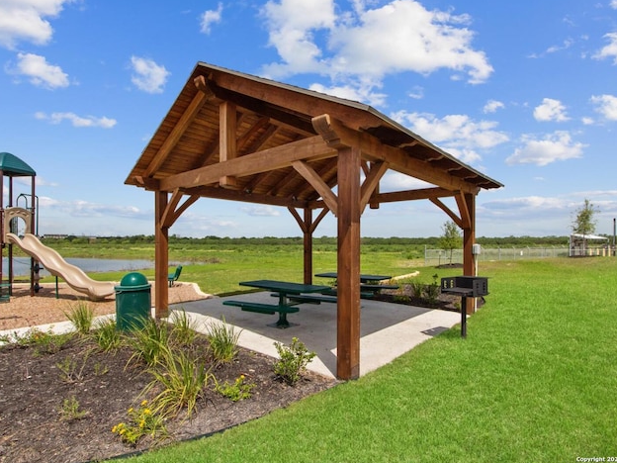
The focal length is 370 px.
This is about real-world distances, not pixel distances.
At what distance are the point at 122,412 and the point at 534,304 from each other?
28.8 feet

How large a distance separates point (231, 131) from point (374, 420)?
15.9 feet

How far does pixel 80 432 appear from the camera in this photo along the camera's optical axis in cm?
317

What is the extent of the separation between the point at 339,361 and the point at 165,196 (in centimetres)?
551

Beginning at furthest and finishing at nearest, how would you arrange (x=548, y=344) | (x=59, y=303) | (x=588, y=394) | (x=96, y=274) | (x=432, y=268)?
(x=432, y=268)
(x=96, y=274)
(x=59, y=303)
(x=548, y=344)
(x=588, y=394)

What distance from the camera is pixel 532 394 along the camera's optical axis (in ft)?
12.7

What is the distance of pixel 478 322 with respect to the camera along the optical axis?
709cm

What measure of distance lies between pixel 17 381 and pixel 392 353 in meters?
4.64

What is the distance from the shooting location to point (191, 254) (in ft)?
171

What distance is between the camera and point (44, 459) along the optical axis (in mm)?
2824

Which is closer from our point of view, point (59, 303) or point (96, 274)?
point (59, 303)

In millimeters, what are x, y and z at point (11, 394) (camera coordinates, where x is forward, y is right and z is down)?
(3830, -3136, 1714)

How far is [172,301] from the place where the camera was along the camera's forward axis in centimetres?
983

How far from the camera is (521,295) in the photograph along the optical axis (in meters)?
9.86

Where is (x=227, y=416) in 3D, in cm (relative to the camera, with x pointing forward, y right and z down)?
(343, -76, 174)

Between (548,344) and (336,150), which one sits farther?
(548,344)

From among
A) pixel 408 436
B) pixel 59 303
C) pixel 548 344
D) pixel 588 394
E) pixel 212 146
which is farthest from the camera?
pixel 59 303

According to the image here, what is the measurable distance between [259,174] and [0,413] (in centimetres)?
657

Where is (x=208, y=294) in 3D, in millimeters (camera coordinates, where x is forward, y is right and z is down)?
(11002, -3033, 1890)

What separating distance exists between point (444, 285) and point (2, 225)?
40.9 ft

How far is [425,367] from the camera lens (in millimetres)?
4657

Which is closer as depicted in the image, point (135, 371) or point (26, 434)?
point (26, 434)

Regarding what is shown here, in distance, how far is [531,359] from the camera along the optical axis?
195 inches
